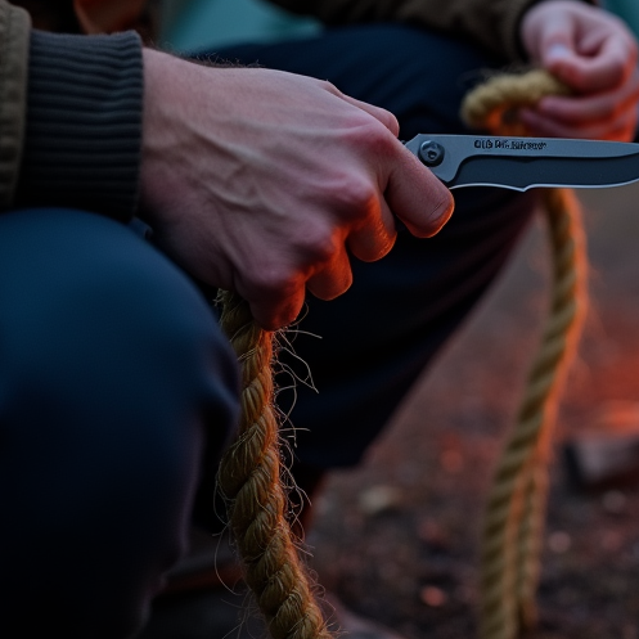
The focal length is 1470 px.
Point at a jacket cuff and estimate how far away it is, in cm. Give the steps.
Pixel: (82, 124)
Endpoints: (79, 208), (86, 35)
Span in pixels = √((86 - 79)² + (208 - 35)²) = 173 px
Real span ≈ 8.8 cm
Depth = focal length × real span / span in pixels = 1470 × 8.8 / 173 = 74.8 cm
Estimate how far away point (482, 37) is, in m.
1.06
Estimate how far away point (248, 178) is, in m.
0.75
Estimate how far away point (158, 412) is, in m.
0.70
